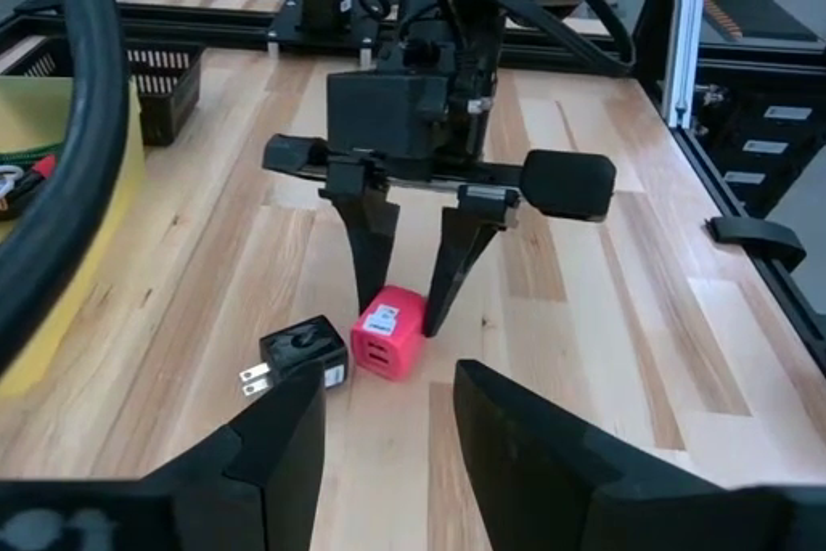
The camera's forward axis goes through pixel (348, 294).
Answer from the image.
Please provide the camera-relative position of the black plug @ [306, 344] as an (x, y, z) triple in mm, using the convention x right, y down, z forward.
Answer: [-21, 26, 271]
